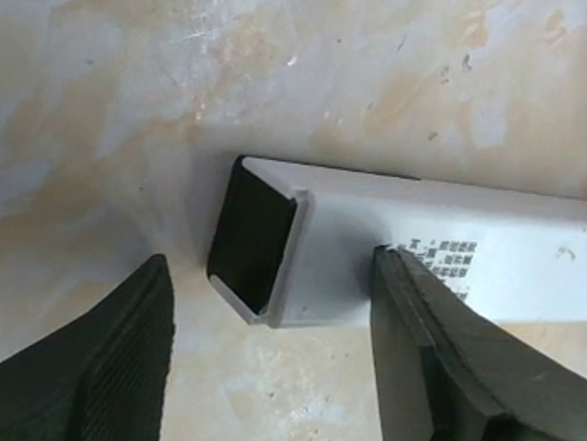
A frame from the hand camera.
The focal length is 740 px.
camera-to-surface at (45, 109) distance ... 13 cm
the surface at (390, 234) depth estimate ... 15 cm
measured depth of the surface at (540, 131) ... 20 cm
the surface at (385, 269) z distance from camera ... 14 cm
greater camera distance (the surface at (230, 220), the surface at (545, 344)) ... the surface at (545, 344)
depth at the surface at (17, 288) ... 14 cm
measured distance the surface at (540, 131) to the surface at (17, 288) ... 14 cm
